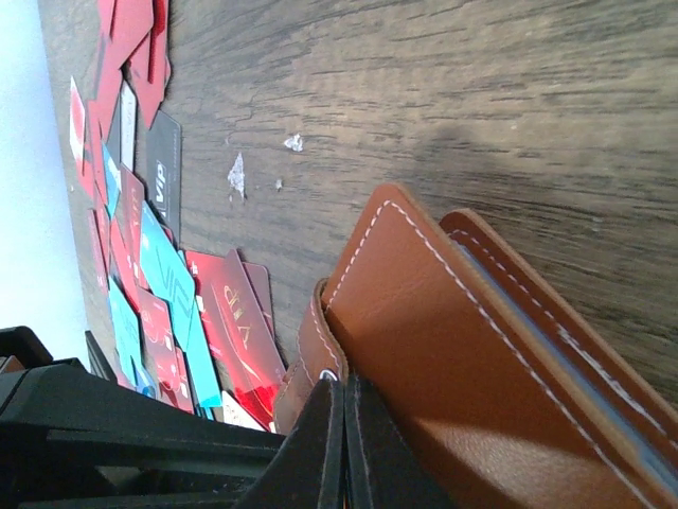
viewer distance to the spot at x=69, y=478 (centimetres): 10
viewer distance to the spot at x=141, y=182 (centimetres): 27
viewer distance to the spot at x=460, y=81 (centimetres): 8
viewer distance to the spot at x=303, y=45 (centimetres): 12
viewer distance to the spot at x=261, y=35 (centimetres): 13
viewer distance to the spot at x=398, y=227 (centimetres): 8
